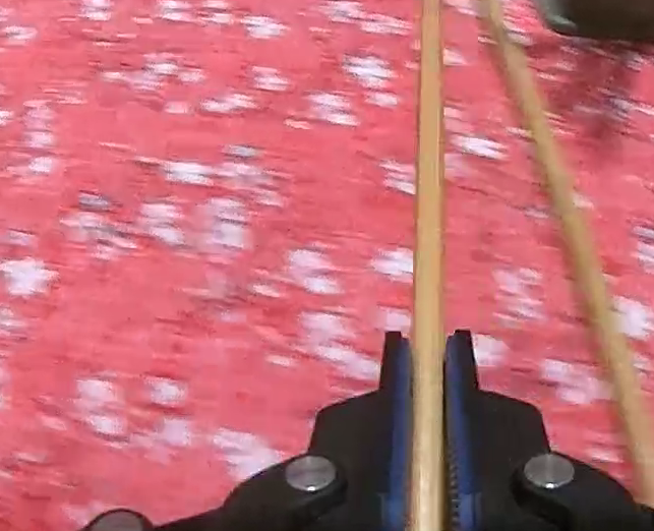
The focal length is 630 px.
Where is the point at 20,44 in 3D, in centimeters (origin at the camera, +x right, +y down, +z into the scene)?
(-10.7, -7.1, 18.6)

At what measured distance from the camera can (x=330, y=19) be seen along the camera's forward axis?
0.193m

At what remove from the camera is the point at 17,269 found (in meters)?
0.143

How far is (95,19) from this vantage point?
0.192 metres

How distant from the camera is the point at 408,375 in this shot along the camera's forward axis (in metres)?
0.108

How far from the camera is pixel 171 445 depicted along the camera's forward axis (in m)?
0.123

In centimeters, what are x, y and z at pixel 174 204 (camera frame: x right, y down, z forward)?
(-3.9, -1.5, 15.4)

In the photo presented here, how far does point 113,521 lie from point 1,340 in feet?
0.256

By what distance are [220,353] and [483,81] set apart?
11.3cm

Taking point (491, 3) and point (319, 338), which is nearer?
point (319, 338)

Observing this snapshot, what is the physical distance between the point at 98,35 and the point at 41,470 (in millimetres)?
137

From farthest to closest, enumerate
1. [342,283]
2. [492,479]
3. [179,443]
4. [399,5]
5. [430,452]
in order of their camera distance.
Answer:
[399,5] → [342,283] → [179,443] → [430,452] → [492,479]

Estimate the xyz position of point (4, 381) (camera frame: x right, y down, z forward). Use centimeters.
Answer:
(-7.4, 2.8, 12.8)

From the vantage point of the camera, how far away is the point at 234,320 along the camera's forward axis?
0.139 m

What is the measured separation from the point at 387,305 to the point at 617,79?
0.116m

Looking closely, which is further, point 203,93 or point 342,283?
point 203,93

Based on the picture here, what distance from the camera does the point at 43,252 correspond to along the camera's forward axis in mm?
146

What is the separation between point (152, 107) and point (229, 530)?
131mm

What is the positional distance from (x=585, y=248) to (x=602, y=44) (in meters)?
0.094

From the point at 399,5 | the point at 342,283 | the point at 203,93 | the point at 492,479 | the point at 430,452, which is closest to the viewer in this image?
the point at 492,479

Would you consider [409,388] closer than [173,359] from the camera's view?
Yes

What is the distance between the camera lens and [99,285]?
0.465 ft

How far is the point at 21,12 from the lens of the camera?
0.194 m
